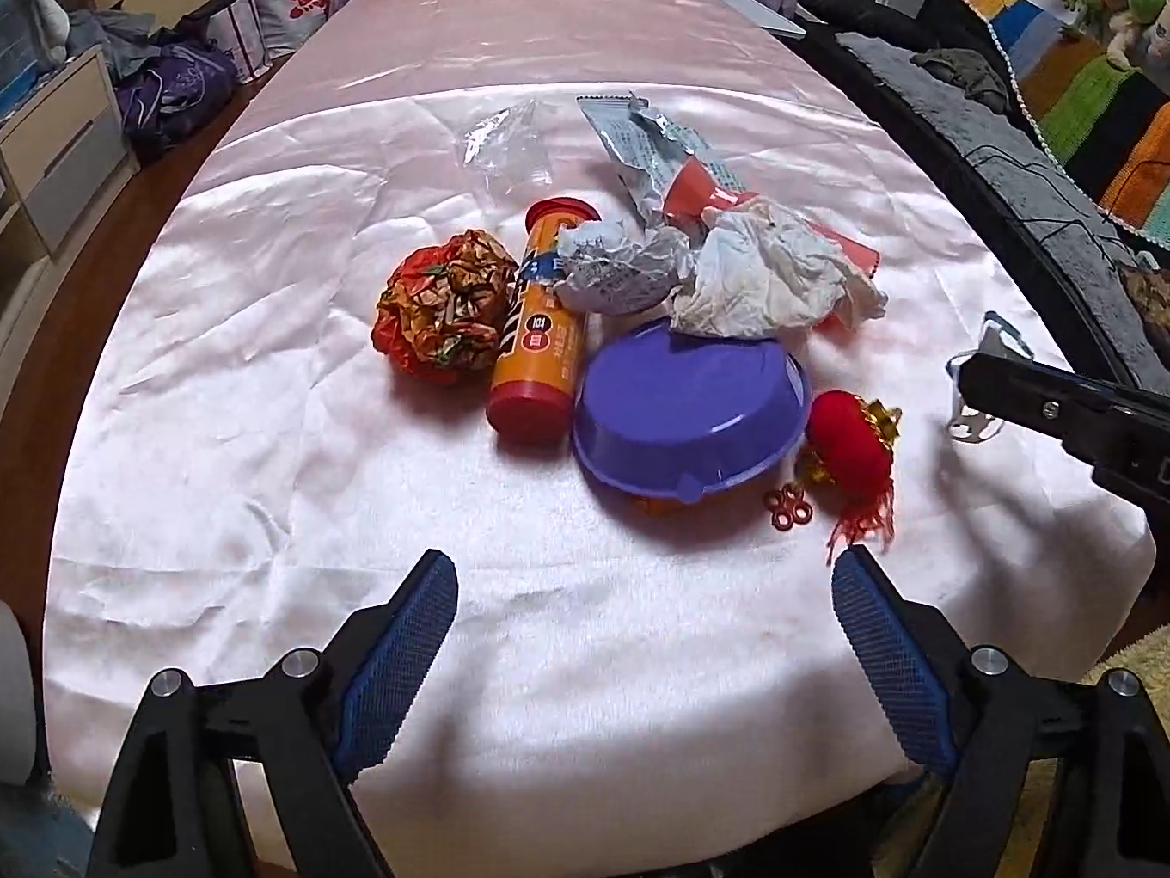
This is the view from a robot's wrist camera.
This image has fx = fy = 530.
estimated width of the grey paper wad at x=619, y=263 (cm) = 4.4
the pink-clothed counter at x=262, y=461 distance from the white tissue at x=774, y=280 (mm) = 185
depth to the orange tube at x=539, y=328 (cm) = 16.4
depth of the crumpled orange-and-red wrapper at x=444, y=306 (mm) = 153
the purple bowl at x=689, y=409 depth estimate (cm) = 14.7
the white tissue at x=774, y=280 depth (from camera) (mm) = 159
